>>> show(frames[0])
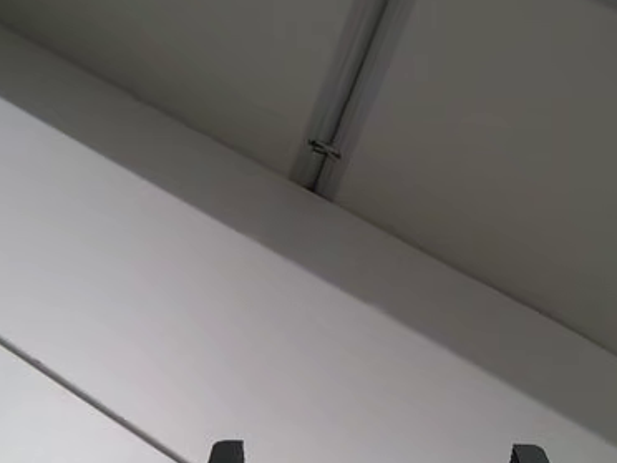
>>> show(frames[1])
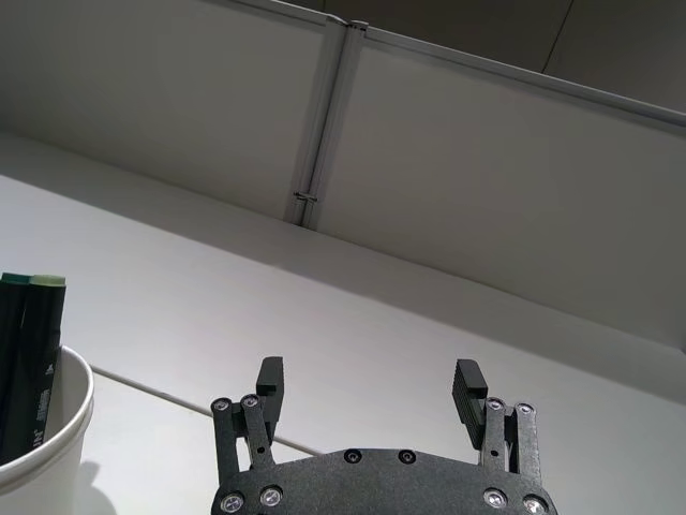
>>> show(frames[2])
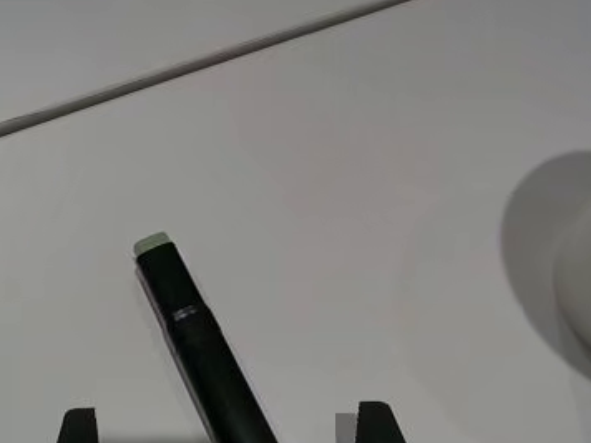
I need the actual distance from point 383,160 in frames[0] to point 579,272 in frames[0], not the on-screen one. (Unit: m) 0.285 metres.
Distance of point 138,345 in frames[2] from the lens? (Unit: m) 0.203 metres.
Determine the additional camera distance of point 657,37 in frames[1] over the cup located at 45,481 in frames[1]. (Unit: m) 1.732 metres.
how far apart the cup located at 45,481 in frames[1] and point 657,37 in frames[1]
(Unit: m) 2.585 metres.
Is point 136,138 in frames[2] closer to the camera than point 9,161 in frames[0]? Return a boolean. True
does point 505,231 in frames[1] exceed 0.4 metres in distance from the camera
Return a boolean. True
